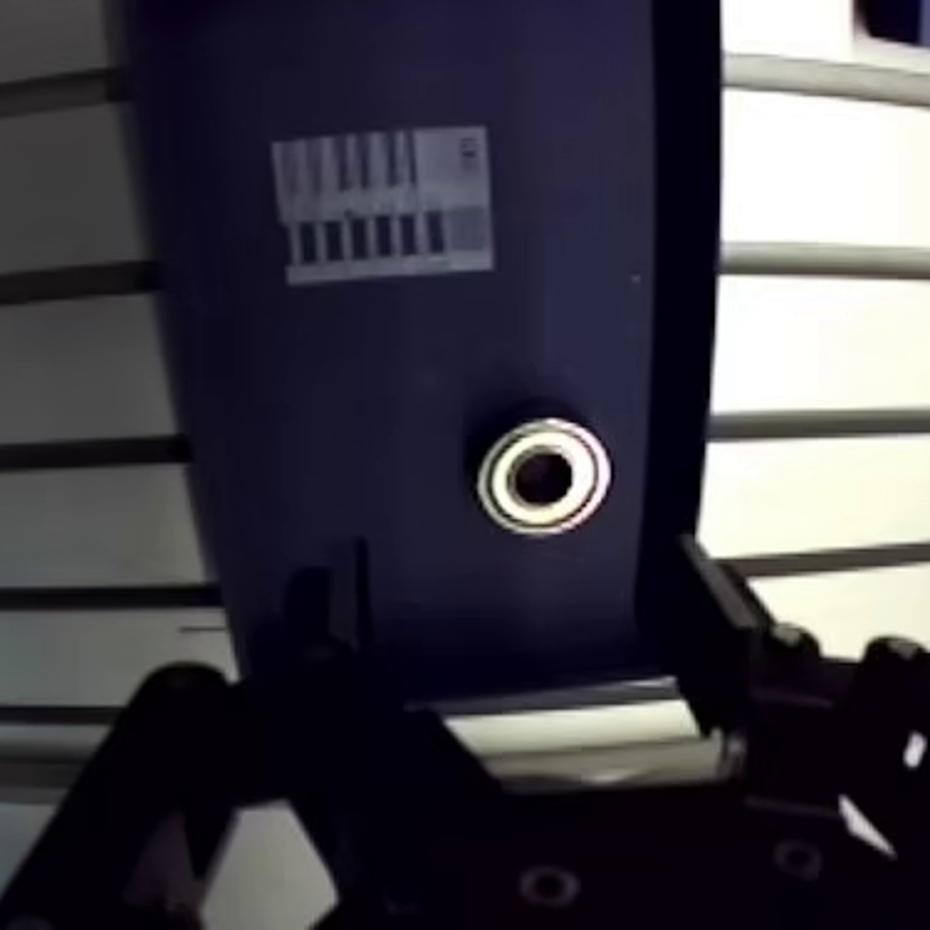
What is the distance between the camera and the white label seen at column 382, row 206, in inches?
9 in
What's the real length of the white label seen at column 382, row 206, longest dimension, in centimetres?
5 cm
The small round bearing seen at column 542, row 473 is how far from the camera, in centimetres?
25 cm
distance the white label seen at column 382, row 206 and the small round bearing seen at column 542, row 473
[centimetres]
8 cm
